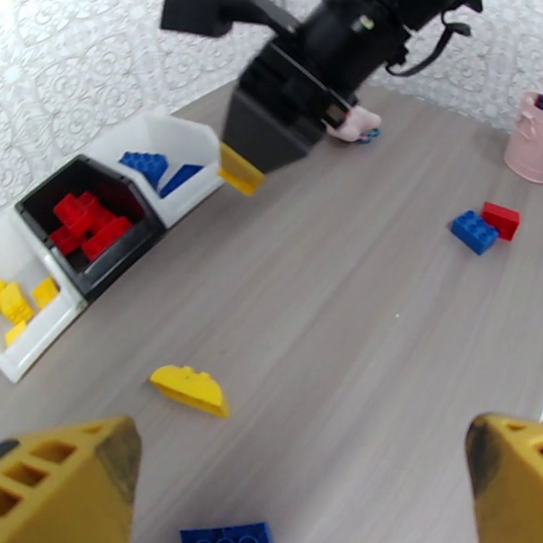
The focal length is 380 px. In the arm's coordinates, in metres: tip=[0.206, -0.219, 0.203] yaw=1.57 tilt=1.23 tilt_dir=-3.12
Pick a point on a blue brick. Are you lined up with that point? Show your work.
Blue brick: at (228, 535)
Spot straight below the gripper: (308, 506)
Error right in the image: about -0.056 m
Error up in the image: about -0.027 m
Image right, in the arm's axes = (cos(yaw), sin(yaw)) = (cos(1.57), sin(1.57)) = (0.001, 1.000)
Image up, in the arm's axes = (-sin(yaw), cos(yaw)) = (-1.000, 0.001)
Move = error right * image right + error up * image up = -0.056 * (0.001, 1.000) + (-0.027) * (-1.000, 0.001) = (0.027, -0.056) m
Goal = tip + move = (0.206, -0.219) + (0.027, -0.056) = (0.233, -0.275) m
Length of the move = sqrt(0.027^2 + (-0.056)^2) = 0.062 m
Lined up (within 0.02 m)? 0.062 >= 0.02, so no
